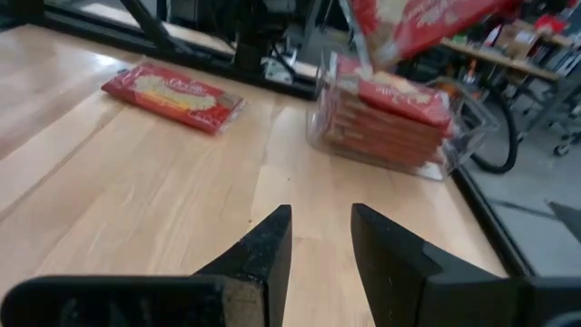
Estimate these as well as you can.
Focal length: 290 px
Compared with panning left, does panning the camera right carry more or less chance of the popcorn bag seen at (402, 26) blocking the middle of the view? more
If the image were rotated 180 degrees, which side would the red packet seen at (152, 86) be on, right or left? right
